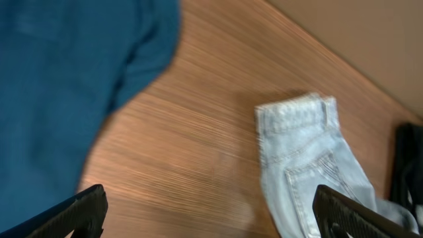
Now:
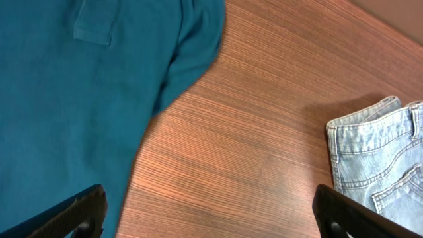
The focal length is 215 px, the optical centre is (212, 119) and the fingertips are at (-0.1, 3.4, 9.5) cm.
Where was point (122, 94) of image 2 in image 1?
[72, 93]
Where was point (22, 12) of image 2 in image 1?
out of view
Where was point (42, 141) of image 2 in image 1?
out of view
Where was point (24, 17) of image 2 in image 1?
out of view
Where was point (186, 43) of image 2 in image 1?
[143, 46]
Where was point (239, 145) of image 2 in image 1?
[193, 144]
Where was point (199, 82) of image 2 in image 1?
[155, 83]
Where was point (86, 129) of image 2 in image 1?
[32, 128]
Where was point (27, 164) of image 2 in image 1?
out of view
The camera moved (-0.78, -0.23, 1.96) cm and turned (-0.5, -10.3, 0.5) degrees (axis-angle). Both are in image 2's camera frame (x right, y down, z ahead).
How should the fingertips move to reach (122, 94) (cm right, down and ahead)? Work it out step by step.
Match in image 1: (72, 93)
Lens distortion: small
Without the rotation = (72, 93) rotated by (0.5, 10.3, -0.5) degrees = (121, 95)
Parallax in x = 121 - 122 = -1 px, too small to triangulate
Estimated depth ~ 23.3 cm
Right of the camera = (x - centre x) * depth / focal length = (122 - 212) * 23.3 / 215 = -9.8 cm
Down from the camera = (y - centre y) * depth / focal length = (94 - 119) * 23.3 / 215 = -2.7 cm
From the fingertips = (right, down, depth) - fingertips = (-9.8, -2.7, 23.3) - (-0.1, 3.4, 9.5) = (-9.7, -6.1, 13.8) cm
Is that point where the fingertips would close? no
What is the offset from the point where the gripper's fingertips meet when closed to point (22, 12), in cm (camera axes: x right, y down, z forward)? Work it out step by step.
Match in image 1: out of view, so can't triangulate
Estimated depth ~ 20.9 cm
Right of the camera ~ -18.7 cm
Down from the camera ~ -10.5 cm
From the fingertips = (right, down, depth) - fingertips = (-18.7, -10.5, 20.9) - (-0.1, 3.4, 9.5) = (-18.6, -13.9, 11.4) cm
Is that point where the fingertips would close? no
